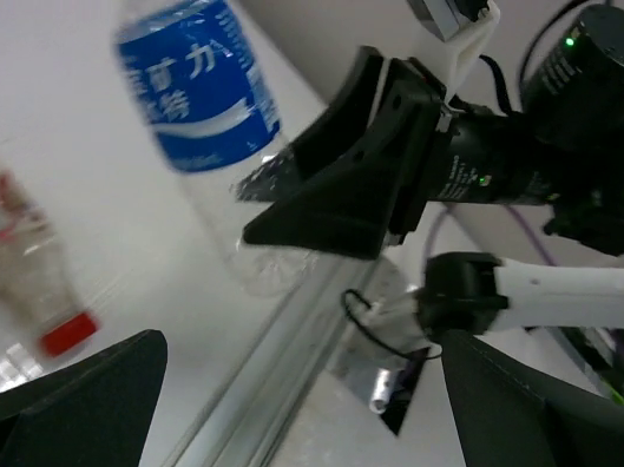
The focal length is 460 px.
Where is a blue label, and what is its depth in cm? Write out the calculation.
Pixel: (192, 71)
Edge pixels: (170, 24), (233, 162)
Apparent size = sqrt((233 - 170)^2 + (162 - 24)^2) = 152 px
True size ≈ 6.7 cm
Depth = focal length * true size / apparent size = 460 * 6.7 / 152 = 20.3 cm
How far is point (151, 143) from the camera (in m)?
0.475
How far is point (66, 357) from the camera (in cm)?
35.4
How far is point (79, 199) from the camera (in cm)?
40.6
